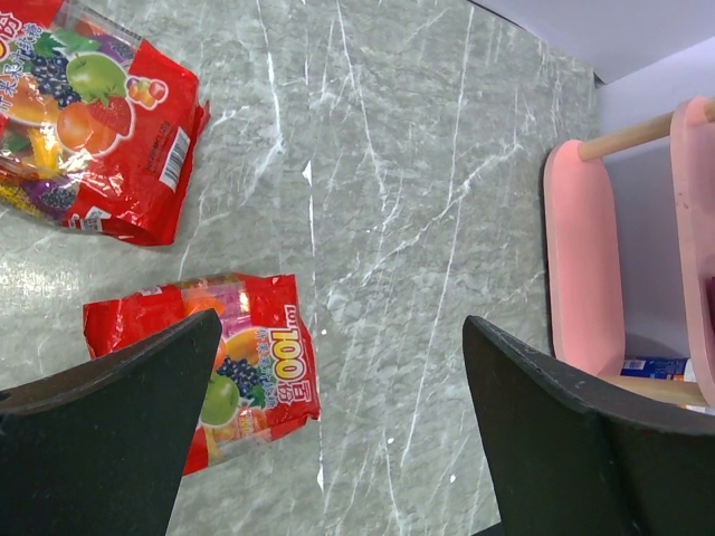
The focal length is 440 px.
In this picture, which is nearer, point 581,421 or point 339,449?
point 581,421

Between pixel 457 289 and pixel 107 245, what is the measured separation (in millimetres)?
385

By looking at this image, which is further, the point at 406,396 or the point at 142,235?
the point at 406,396

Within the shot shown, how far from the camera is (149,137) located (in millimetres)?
310

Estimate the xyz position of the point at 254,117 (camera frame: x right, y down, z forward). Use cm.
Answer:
(-9.8, -14.8, 42.1)

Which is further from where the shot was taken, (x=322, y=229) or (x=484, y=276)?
(x=484, y=276)

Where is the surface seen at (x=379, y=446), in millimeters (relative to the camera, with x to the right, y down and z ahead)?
(25, 185, 460)

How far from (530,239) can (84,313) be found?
0.564 m

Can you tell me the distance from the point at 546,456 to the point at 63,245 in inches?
14.04

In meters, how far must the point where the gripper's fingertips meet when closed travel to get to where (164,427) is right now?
0.062

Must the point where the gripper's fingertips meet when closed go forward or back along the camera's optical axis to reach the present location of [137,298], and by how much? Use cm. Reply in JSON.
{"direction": "forward", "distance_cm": 14.5}

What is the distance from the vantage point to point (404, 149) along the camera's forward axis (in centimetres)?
52.3

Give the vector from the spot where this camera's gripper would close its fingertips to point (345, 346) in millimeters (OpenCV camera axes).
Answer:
(-5, 60, 301)

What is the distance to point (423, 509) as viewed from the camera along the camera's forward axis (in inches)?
19.05

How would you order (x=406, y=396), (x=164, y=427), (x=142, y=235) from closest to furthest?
(x=164, y=427), (x=142, y=235), (x=406, y=396)

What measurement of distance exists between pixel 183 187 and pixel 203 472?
0.775 ft

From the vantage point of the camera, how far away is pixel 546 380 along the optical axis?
89 millimetres

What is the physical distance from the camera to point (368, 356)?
464 mm

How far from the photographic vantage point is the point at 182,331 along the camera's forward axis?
0.122m

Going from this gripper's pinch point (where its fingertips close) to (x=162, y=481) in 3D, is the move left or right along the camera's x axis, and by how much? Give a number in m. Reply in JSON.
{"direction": "left", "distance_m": 0.043}

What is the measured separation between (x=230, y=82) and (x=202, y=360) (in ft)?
1.152

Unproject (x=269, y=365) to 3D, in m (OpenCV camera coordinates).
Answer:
(-0.069, 0.076, 0.348)

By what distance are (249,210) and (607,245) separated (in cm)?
58.7

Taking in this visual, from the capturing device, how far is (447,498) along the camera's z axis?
50.5cm

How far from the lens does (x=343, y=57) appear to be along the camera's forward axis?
19.19 inches

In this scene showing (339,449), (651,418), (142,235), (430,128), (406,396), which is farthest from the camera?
(430,128)

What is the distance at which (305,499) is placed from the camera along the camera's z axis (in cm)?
41.0
